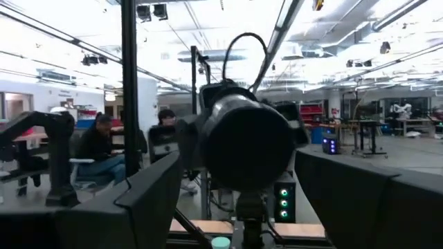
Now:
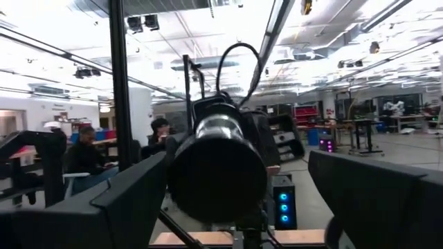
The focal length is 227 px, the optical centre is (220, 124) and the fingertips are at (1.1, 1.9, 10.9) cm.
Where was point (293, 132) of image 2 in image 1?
[299, 123]
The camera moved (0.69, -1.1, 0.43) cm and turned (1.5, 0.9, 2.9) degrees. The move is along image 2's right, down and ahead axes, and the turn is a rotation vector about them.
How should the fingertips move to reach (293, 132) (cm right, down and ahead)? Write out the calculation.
Same point in image 1: (299, 123)
Lens distortion: small
Without the rotation = (299, 123) rotated by (-1.5, -0.9, -2.9) degrees = (295, 125)
Shift in y = 125 − 132 = -7 px, too small to triangulate
Depth by eye ≈ 26.4 cm
Right of the camera = (x − centre x) × depth / focal length = (293 − 220) × 26.4 / 227 = 8.5 cm
Down from the camera = (y − centre y) × depth / focal length = (132 − 124) × 26.4 / 227 = 0.9 cm
From the fingertips = (right, down, depth) − fingertips = (8.5, 0.9, 26.4) − (1.1, 1.9, 10.9) = (7.4, -1.0, 15.5) cm
If I closed now, would that point be between the fingertips? no
